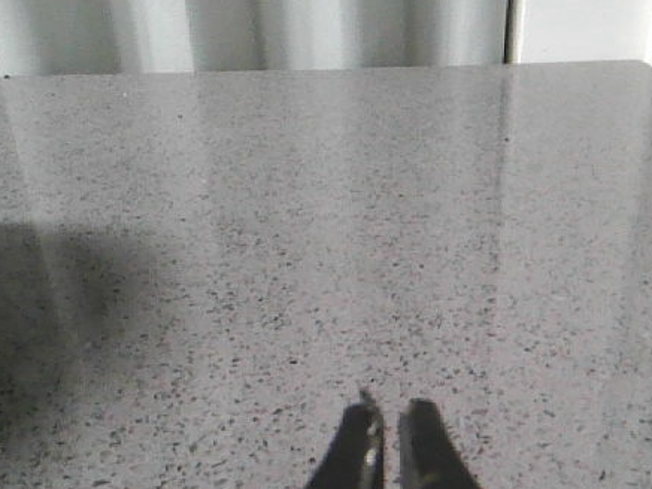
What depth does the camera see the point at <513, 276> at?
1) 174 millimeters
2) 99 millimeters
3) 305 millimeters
3
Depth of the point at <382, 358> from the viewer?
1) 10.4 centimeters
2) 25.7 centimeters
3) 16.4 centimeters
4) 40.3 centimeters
2
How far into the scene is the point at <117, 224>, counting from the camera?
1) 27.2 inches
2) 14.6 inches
2
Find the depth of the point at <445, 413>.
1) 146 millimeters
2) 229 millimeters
2
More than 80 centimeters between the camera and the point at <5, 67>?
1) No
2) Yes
1
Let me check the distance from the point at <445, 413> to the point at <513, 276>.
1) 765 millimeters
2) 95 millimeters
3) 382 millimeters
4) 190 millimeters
2
